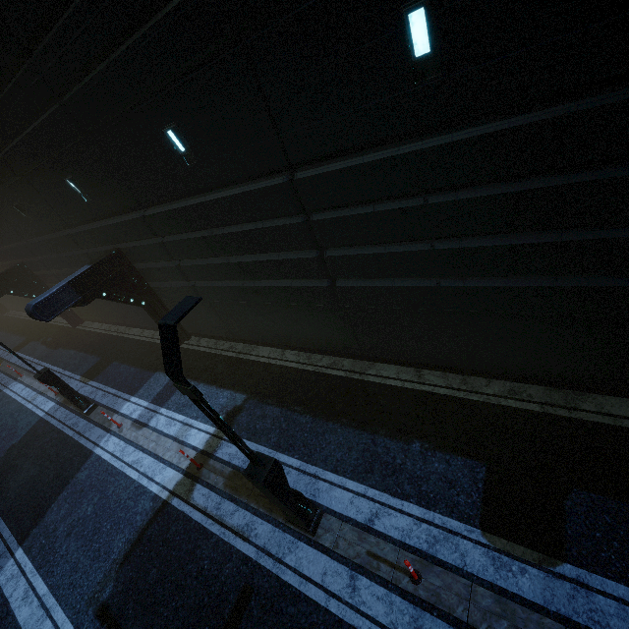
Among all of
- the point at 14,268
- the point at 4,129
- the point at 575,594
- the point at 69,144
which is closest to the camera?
the point at 575,594

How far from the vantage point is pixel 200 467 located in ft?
29.7

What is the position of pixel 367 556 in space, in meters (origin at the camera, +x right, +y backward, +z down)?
(1.02, -6.12, 4.71)

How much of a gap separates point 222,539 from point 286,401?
3777mm

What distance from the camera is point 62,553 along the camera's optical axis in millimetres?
8555

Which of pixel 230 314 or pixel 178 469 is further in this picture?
pixel 230 314

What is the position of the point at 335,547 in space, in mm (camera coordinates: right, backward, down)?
(431, -6410, 4758)

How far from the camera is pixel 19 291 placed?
18969 mm

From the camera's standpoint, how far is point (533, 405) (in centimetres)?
718

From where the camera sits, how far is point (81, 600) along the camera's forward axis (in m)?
7.42

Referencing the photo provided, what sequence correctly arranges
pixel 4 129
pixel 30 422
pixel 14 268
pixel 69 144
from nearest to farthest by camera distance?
pixel 69 144 → pixel 4 129 → pixel 30 422 → pixel 14 268

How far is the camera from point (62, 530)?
915 centimetres

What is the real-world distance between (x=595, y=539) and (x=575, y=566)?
1.92 feet

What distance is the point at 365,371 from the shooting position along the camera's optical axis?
967 centimetres

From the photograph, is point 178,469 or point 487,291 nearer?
point 487,291

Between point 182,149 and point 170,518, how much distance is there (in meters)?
9.34

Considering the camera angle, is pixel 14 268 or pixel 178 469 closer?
pixel 178 469

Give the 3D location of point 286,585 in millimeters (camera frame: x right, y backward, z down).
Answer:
(-556, -6242, 5374)

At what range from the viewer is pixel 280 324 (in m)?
11.1

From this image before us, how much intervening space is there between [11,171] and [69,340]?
1160 cm

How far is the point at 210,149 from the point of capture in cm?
731

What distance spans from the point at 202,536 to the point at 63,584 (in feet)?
12.8

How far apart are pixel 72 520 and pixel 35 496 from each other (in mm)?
2534
